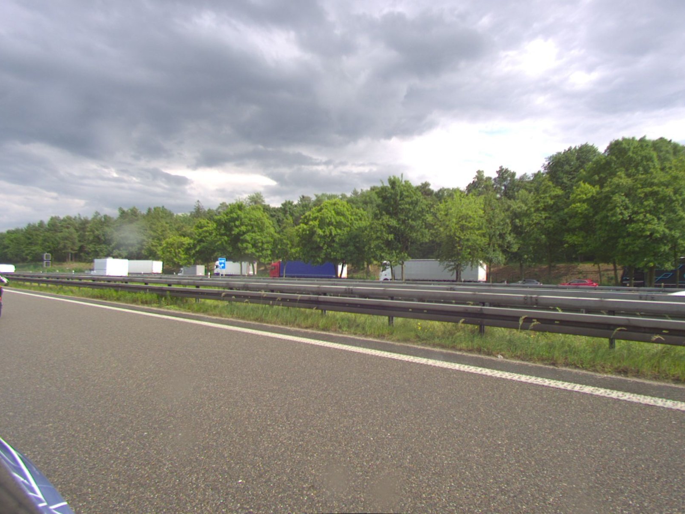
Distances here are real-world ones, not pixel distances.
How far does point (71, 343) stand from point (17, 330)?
119 inches

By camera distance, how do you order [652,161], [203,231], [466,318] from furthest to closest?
[203,231], [652,161], [466,318]

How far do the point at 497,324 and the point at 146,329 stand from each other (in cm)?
772

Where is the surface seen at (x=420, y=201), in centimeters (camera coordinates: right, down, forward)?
(820, -562, 4434)

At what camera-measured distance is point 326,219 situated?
48.9 m

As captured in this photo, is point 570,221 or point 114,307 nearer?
point 114,307

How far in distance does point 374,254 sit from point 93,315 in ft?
115

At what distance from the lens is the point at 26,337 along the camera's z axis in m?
9.04

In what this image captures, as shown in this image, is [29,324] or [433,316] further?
[29,324]

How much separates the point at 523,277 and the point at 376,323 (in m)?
56.7

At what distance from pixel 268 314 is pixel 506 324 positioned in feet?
19.2

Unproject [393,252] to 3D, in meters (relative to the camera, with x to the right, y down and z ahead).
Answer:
(5.75, -0.47, 47.88)

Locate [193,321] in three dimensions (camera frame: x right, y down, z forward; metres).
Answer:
(-3.75, 1.59, 11.01)

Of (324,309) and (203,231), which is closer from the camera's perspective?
(324,309)

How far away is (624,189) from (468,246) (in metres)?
13.4

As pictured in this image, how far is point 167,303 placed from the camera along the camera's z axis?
14760mm

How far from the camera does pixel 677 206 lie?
2737cm

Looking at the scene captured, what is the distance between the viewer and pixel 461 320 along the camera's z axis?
23.6ft

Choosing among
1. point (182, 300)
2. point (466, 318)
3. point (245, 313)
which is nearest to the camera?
point (466, 318)

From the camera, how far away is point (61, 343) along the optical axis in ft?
27.0

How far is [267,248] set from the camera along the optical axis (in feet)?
202

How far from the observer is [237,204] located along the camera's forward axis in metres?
62.5

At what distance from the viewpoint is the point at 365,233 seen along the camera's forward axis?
5246 cm
